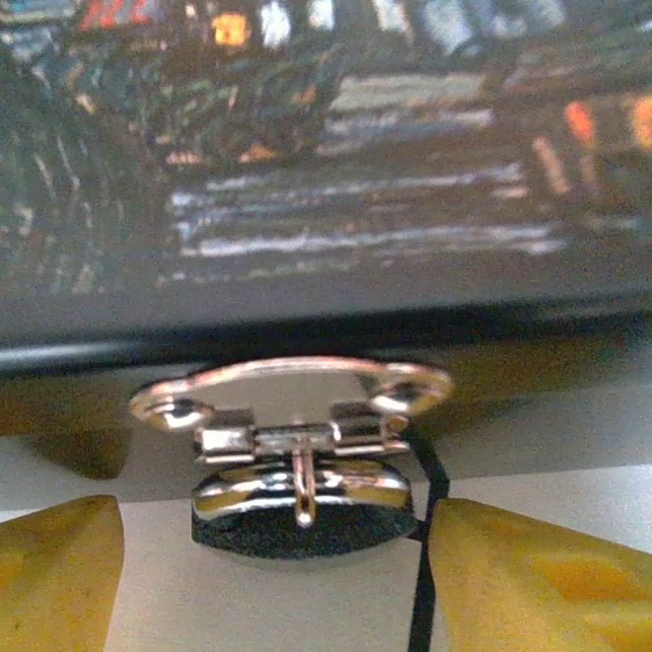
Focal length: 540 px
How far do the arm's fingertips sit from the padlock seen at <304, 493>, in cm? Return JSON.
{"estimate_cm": 1.9}

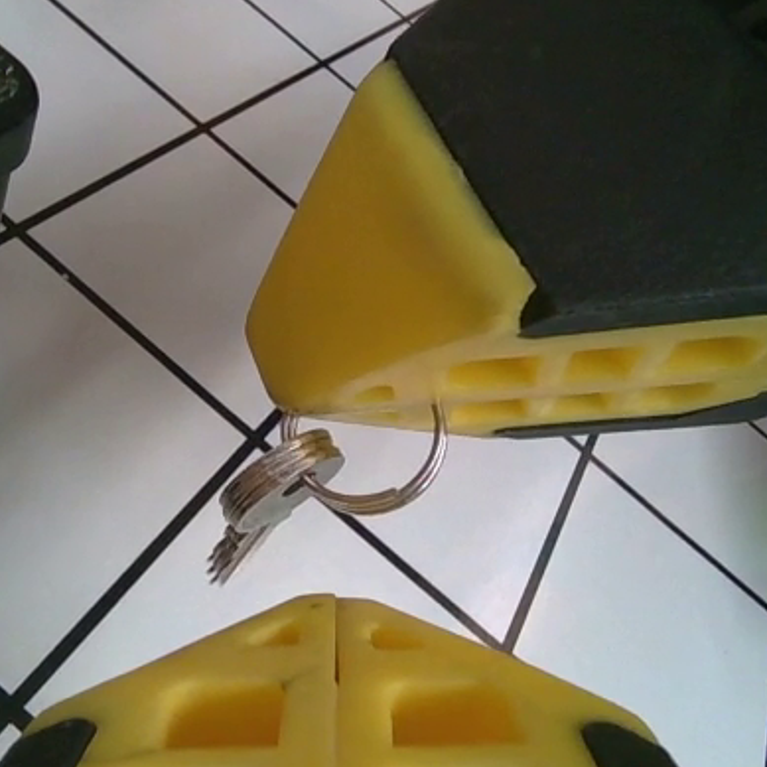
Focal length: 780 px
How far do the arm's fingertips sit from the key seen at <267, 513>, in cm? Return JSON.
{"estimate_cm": 1.7}

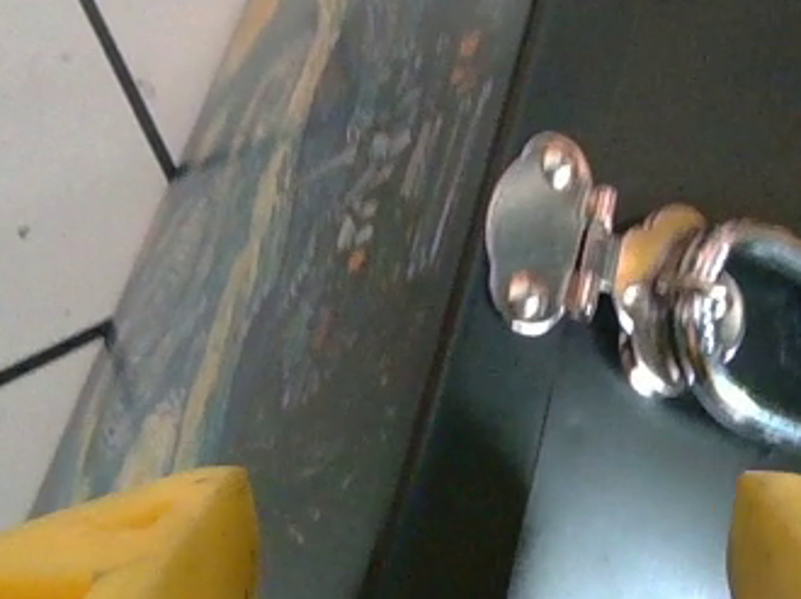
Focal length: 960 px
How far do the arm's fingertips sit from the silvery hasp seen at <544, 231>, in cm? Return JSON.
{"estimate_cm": 3.1}

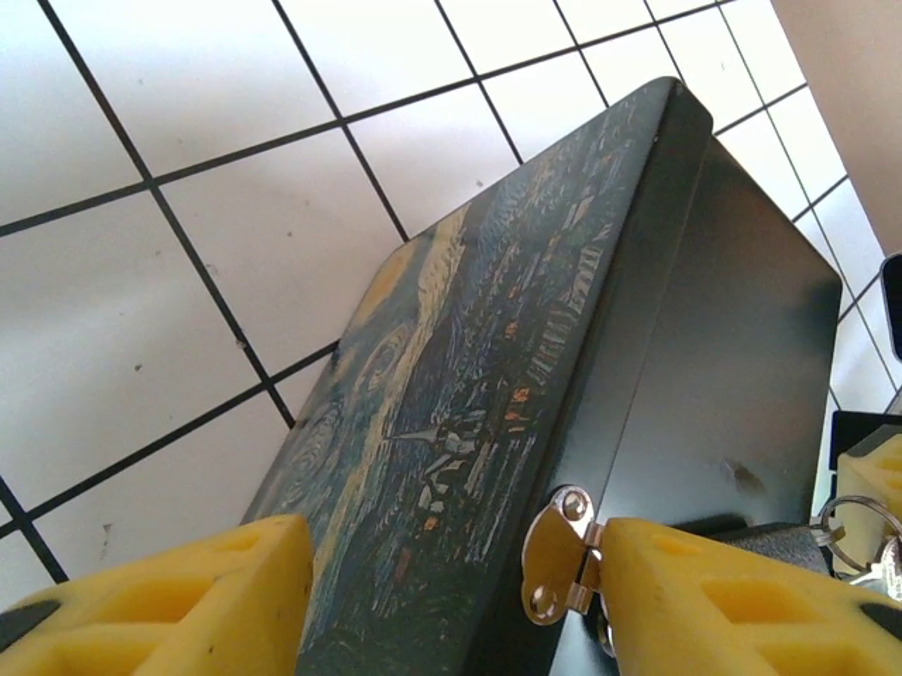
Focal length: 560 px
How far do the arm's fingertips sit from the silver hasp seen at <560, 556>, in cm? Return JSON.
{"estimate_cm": 1.9}

